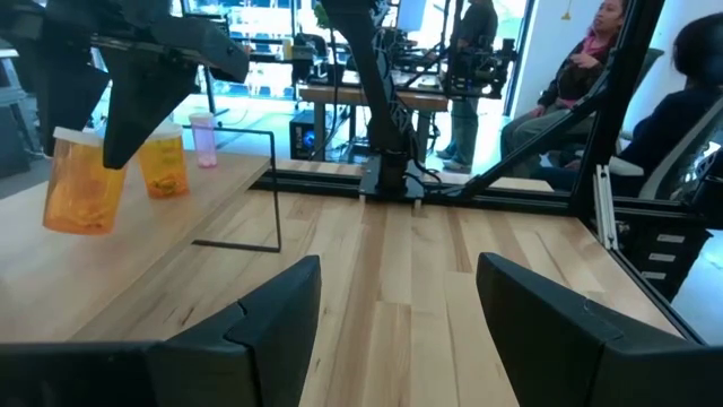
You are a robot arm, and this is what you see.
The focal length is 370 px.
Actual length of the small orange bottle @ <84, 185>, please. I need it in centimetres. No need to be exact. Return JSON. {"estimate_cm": 7}
